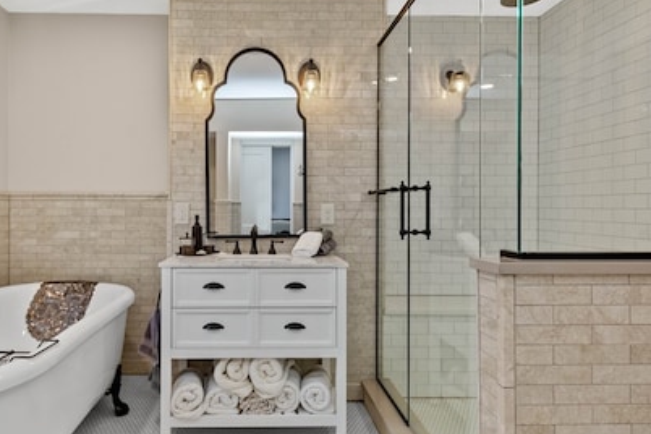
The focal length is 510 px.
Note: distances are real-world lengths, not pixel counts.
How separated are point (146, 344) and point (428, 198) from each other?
172 cm

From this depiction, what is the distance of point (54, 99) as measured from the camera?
3250 millimetres

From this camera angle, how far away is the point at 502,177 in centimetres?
159

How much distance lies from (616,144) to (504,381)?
1.04m

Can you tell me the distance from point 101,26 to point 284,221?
6.00 feet

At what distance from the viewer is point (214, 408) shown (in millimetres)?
2408

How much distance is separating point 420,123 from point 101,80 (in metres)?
2.18

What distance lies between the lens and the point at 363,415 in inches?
113

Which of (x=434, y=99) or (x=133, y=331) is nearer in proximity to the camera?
(x=434, y=99)

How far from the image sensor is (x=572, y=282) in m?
1.34

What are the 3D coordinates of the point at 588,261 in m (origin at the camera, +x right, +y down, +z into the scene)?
(0.64, 0.11, 1.34)

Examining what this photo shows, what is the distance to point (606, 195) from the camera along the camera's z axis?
6.05 feet

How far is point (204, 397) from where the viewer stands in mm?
2417

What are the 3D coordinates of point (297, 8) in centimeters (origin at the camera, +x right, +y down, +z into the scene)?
(-18, -125, 308)

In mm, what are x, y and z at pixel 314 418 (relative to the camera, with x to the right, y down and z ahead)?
(-59, 971, 2443)

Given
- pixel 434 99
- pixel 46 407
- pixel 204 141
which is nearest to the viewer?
pixel 46 407

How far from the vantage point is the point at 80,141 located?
3.27 metres

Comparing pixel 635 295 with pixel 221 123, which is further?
pixel 221 123

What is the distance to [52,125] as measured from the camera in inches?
128

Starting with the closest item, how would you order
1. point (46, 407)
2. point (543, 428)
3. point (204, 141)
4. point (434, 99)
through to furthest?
point (543, 428)
point (46, 407)
point (434, 99)
point (204, 141)

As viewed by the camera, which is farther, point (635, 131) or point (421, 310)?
point (421, 310)

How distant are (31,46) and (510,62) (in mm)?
3101

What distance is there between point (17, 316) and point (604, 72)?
3134 mm
